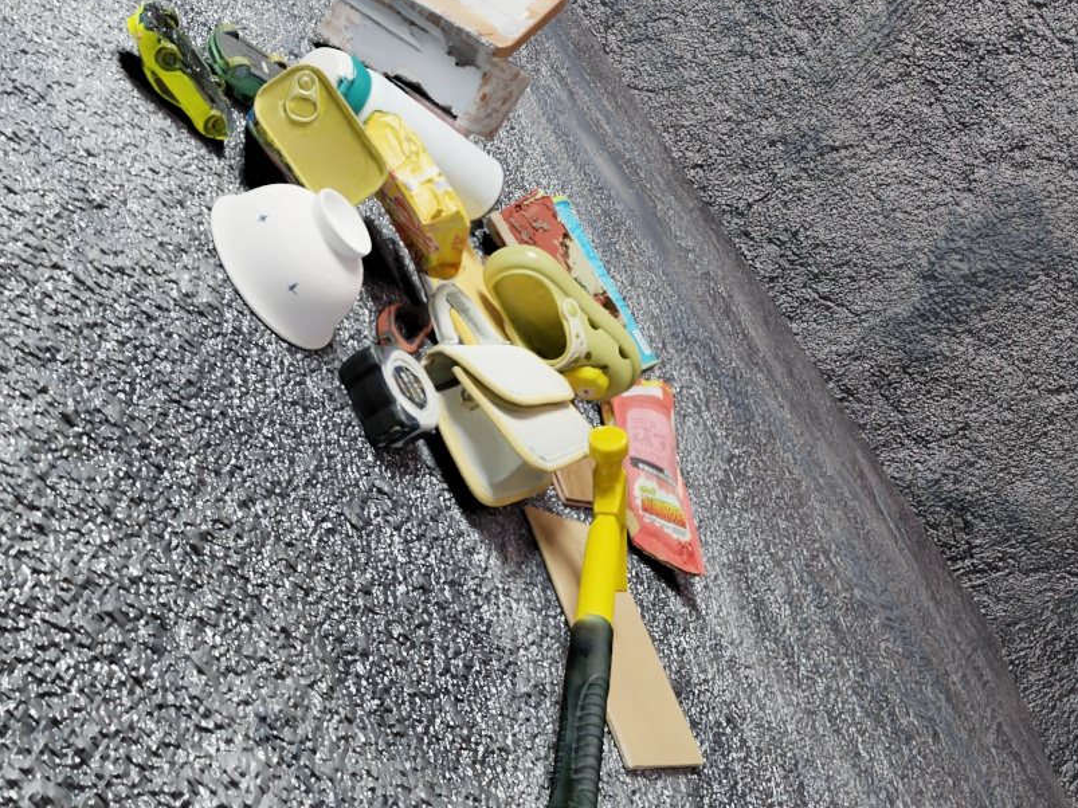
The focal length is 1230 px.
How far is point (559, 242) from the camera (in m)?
1.199
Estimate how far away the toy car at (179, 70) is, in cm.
81.6
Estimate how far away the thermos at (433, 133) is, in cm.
107.2
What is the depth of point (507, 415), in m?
0.899
